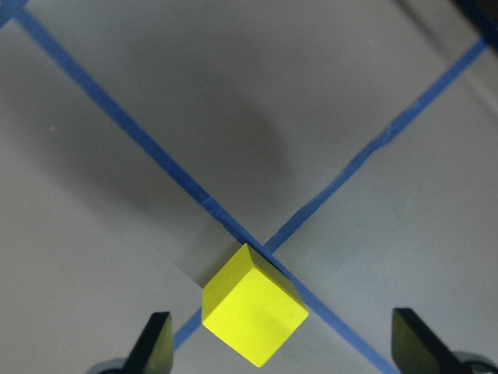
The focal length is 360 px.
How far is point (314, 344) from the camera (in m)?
0.28
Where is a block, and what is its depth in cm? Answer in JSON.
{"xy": [253, 307], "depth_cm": 22.3}
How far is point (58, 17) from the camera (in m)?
0.23
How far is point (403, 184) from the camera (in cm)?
27.4
